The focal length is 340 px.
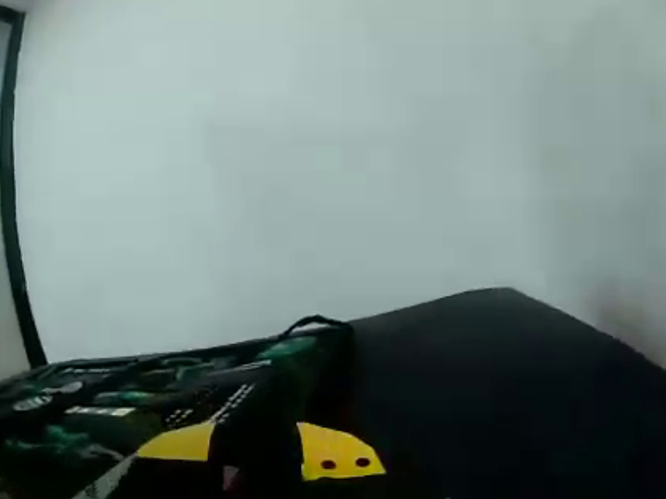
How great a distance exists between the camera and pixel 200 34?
592 millimetres

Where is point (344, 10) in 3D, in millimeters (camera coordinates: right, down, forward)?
(50, -469, 538)

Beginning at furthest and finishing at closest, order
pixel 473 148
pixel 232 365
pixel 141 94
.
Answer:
pixel 141 94 > pixel 473 148 > pixel 232 365

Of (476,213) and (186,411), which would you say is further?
(476,213)

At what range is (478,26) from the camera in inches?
19.10

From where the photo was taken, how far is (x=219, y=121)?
23.44 inches

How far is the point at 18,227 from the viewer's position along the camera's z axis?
717 mm

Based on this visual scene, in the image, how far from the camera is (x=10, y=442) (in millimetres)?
139

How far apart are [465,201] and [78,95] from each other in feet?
3.192

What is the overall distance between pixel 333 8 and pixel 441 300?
0.576 meters

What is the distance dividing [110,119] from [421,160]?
0.704 m

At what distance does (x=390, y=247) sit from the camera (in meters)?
0.559

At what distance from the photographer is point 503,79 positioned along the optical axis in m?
0.490

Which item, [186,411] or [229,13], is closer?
[186,411]

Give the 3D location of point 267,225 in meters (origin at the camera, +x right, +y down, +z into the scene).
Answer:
(-0.117, -0.043, 0.592)

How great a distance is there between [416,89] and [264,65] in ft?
0.948

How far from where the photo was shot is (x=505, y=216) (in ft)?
1.690

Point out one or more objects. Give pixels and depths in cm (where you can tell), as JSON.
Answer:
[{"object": "dark tool handle", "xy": [256, 439]}, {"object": "open black toolbox", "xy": [138, 399], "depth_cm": 24.9}]
